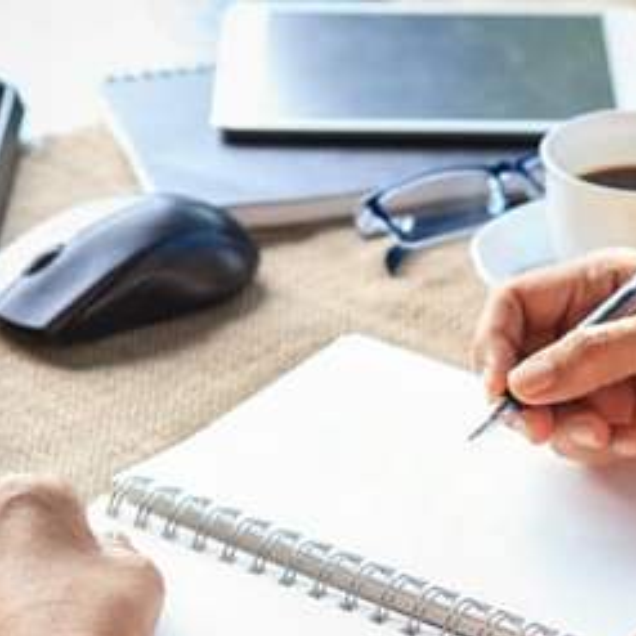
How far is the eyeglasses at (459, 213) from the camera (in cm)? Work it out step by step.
Endpoints: (369, 238), (529, 153)
Actual span ≈ 10.4 cm
Apparent span = sqrt((529 - 369)^2 + (238 - 153)^2) = 181 px
Focal length ≈ 1960 px
Distance from the camera = focal length * actual span / apparent span = 1960 * 10.4 / 181 = 112.6 cm
